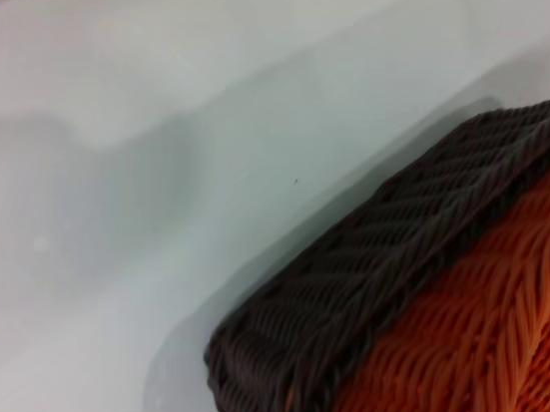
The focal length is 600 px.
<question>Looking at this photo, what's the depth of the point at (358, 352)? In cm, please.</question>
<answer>21.4 cm from the camera.</answer>
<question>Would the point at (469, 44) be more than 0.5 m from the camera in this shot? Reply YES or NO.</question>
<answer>NO</answer>
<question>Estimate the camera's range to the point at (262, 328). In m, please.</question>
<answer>The point at (262, 328) sits about 0.252 m away.</answer>
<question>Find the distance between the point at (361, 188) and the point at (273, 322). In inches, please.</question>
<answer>Just about 4.1 in.</answer>
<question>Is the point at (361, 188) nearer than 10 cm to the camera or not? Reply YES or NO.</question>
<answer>NO</answer>
